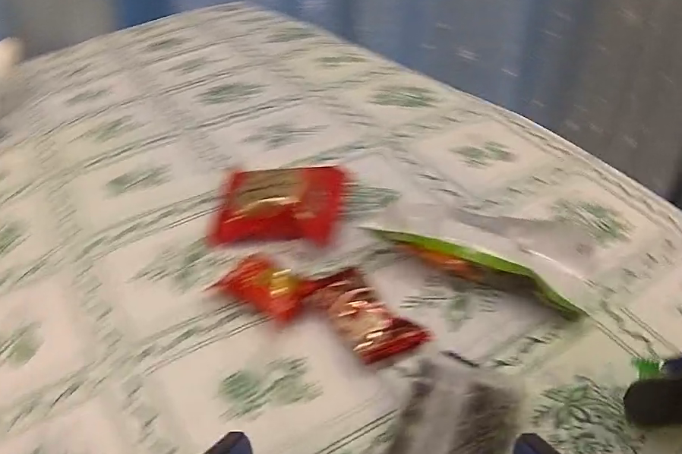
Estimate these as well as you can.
> Width across the red packet at pixel column 284, row 203, please. Tell me briefly.
1.5 inches, roughly.
> How much does the red packet at pixel column 284, row 203 measure along its longest side? Tell me briefly.
around 2.4 inches
> What's the depth of the red packet at pixel column 284, row 203 in this frame? Tell me briefly.
10.6 inches.
